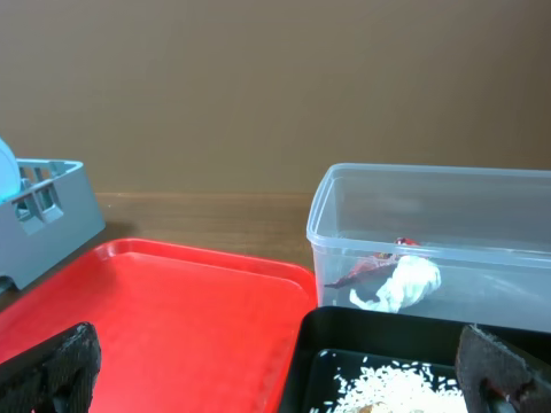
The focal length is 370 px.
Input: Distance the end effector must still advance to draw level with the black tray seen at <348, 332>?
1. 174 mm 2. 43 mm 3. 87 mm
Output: 1
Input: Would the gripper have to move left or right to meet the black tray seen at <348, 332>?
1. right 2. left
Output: 1
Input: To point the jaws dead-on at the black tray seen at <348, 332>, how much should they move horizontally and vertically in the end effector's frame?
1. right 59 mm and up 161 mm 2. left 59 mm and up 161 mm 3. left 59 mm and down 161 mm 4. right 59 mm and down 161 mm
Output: 4
